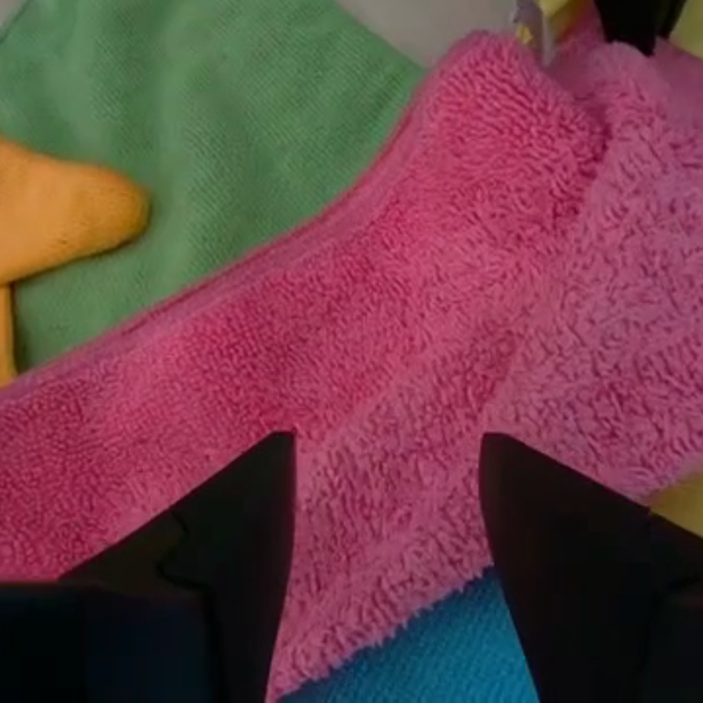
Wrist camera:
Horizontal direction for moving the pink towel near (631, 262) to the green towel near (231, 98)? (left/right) Left.
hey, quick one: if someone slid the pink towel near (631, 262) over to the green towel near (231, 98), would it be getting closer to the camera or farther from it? Farther.
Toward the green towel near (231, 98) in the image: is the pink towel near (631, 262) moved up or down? Up.
